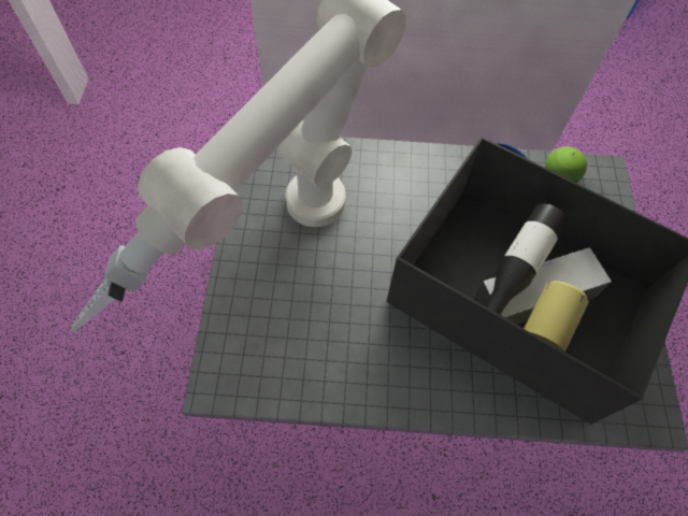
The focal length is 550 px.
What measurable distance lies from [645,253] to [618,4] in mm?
615

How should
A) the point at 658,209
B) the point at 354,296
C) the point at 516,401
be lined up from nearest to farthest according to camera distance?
the point at 516,401, the point at 354,296, the point at 658,209

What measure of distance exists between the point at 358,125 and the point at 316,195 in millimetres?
657

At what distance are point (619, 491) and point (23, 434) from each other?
1.875 m

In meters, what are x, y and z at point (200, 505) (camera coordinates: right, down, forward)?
(-0.431, 0.745, 1.652)

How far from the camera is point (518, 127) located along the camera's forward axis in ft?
5.191

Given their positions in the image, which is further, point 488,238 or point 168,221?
point 488,238

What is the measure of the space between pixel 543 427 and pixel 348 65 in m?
0.657

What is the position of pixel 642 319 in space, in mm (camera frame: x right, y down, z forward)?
(519, 108, 957)

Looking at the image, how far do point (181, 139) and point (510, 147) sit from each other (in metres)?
1.576

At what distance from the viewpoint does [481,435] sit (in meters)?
0.917

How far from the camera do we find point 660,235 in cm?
92.0

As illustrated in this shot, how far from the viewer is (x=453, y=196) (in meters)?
1.036

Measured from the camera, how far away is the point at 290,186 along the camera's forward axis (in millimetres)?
1089

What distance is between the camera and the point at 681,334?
1.955 m

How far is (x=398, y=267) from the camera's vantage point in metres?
0.883

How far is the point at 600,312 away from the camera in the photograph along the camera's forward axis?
1.012 m

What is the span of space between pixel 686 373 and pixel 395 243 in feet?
4.641

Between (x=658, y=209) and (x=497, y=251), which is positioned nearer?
(x=497, y=251)

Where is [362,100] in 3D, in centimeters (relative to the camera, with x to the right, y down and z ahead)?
(5.2, -43.8, 153.0)

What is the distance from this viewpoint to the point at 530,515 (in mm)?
1663

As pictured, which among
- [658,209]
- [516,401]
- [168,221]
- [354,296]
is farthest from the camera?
[658,209]
